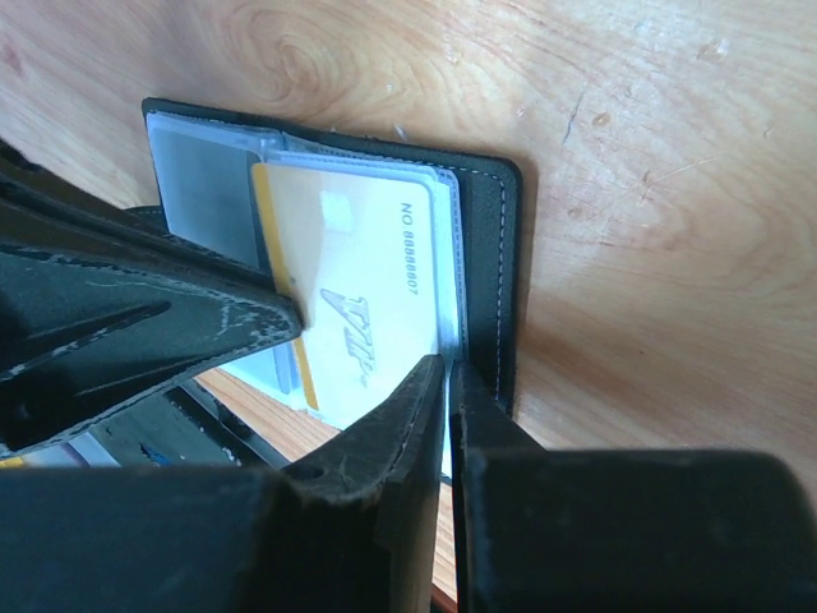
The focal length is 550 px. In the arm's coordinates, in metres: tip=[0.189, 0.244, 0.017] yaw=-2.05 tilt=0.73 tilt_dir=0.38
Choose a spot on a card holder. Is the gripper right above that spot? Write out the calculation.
Card holder: at (488, 175)
Spot straight below the gripper: (461, 359)
Offset right in the picture ≈ 0.013 m
Offset up in the picture ≈ 0.054 m
Picture right, in the arm's axes = (cos(yaw), sin(yaw)) = (cos(-2.05), sin(-2.05)) = (-0.461, -0.887)
Picture up, in the arm's axes = (-sin(yaw), cos(yaw)) = (0.887, -0.461)
Move = offset right · picture right + offset up · picture up = 0.013 · (-0.461, -0.887) + 0.054 · (0.887, -0.461) = (0.042, -0.036) m
Goal = tip + move = (0.189, 0.244) + (0.042, -0.036) = (0.231, 0.208) m
Length of the move = √(0.042² + (-0.036)²) = 0.055 m
Lined up (within 0.02 m)? 0.055 ≥ 0.02, so no
